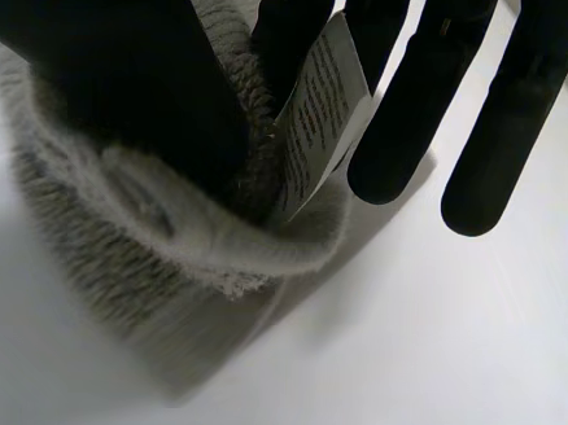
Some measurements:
point 560,195 observed depth: 37.0 centimetres
true distance point 467,200 to point 55,283: 10.7 centimetres
shallower of point 100,226 and point 467,218: point 467,218
